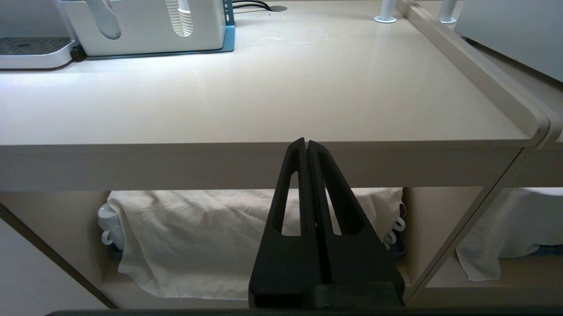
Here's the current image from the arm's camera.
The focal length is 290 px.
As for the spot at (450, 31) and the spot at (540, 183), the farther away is the spot at (450, 31).
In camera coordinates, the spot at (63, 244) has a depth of 24.1 inches.
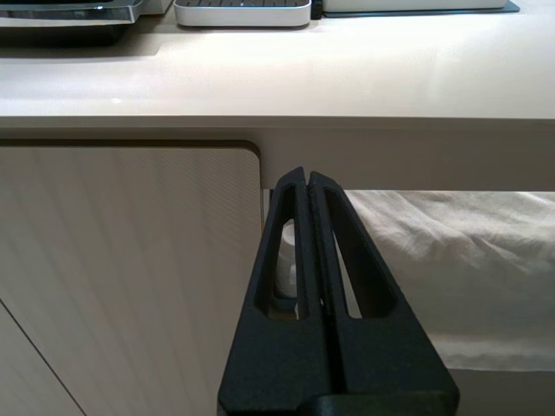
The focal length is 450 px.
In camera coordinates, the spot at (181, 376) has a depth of 33.0 inches.
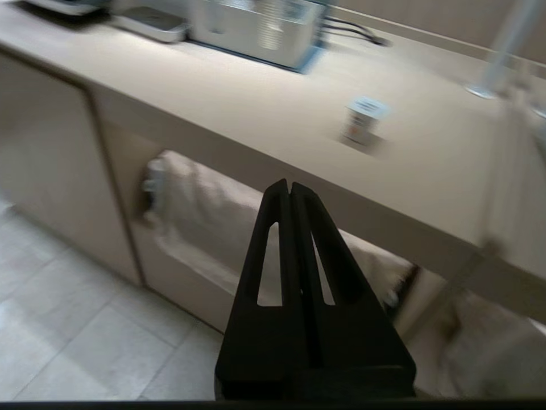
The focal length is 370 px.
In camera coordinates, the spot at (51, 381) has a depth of 45.5 inches.
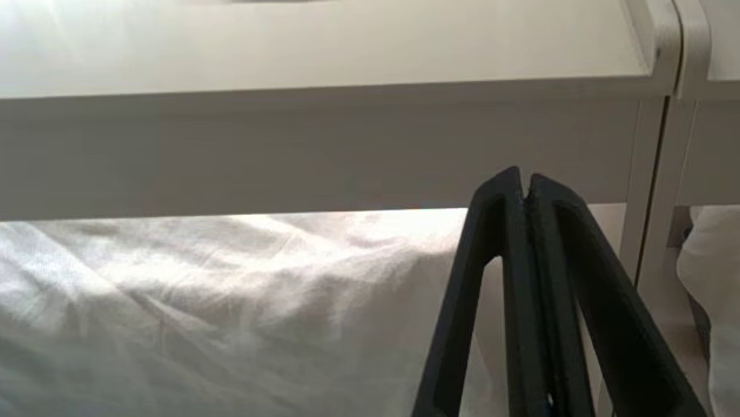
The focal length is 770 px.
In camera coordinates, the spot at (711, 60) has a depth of 16.9 inches.
